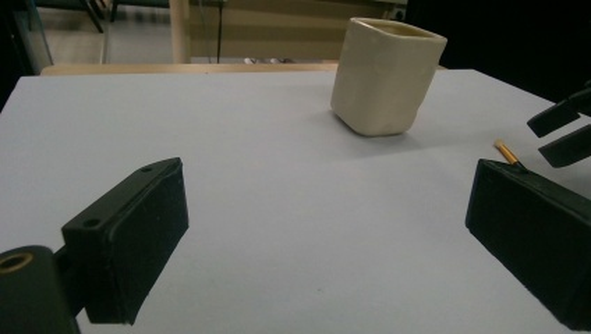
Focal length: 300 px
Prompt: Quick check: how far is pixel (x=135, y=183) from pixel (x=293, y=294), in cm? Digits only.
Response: 12.4

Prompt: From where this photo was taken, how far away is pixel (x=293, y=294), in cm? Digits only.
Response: 17.3

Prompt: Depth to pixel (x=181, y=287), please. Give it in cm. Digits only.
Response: 16.6

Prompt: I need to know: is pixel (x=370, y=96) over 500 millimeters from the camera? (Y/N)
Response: N.

